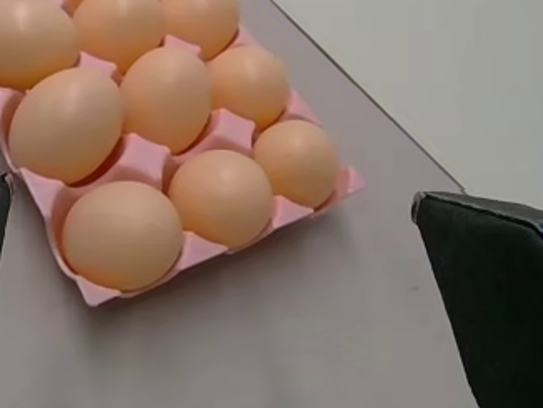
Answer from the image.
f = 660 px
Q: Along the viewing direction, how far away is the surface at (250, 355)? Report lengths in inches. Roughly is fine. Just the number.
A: 10
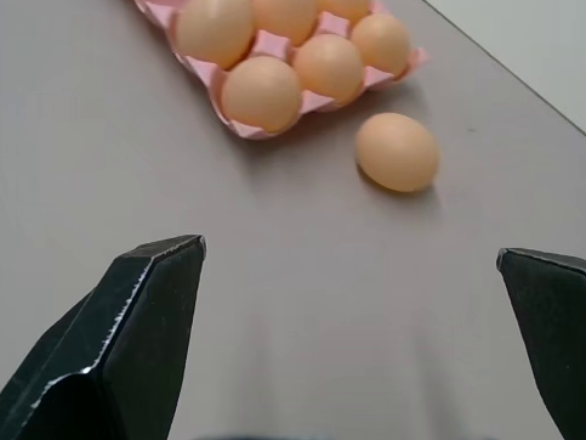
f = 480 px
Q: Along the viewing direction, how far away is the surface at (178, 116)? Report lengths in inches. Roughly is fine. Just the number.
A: 11
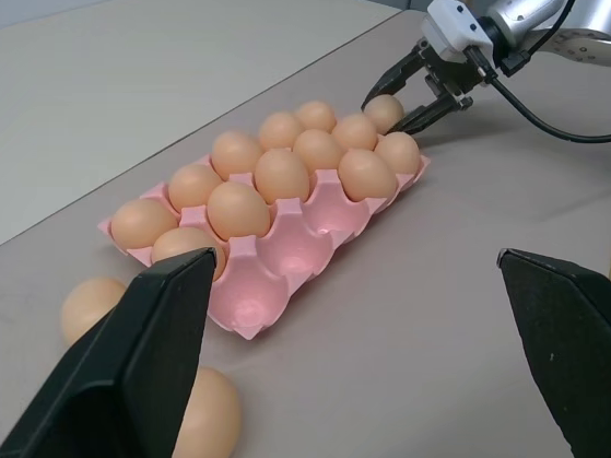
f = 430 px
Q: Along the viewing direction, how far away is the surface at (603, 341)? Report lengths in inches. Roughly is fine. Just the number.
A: 3
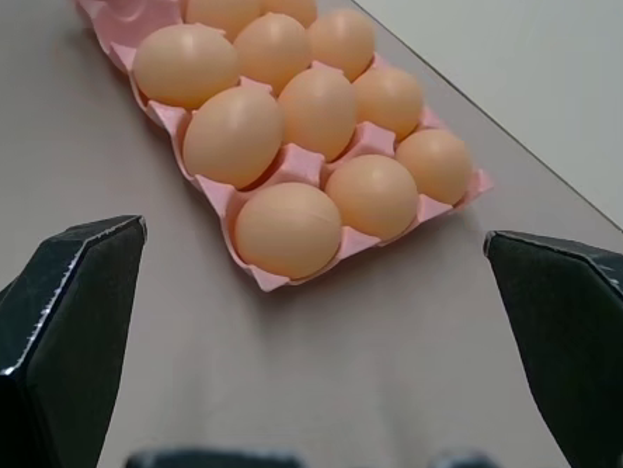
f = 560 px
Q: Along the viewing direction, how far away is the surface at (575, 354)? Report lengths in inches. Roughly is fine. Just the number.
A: 3
